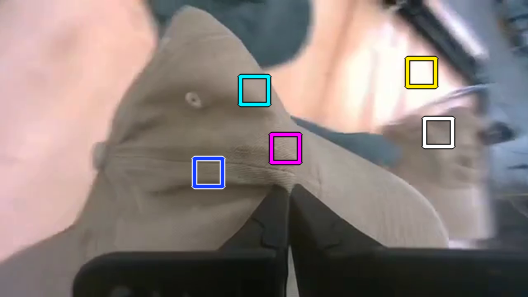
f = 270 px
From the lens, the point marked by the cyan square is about 0.138 metres away.
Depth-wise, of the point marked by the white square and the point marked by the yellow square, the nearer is the point marked by the white square.
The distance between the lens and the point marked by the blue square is 0.127 metres.
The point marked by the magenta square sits 0.123 metres from the camera.
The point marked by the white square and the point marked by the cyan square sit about 0.333 metres from each other.
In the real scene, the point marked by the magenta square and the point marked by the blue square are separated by 0.038 metres, point to point.
